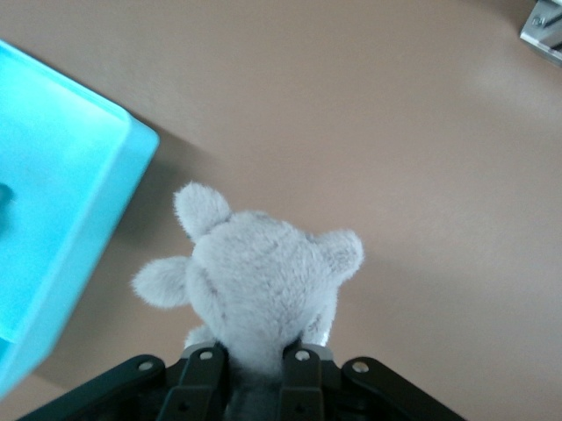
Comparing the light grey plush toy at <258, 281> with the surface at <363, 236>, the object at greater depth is the surface at <363, 236>.
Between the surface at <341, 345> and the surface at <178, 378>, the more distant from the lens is the surface at <341, 345>.
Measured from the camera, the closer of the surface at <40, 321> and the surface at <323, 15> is the surface at <40, 321>.
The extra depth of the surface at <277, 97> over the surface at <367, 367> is 26.7cm.
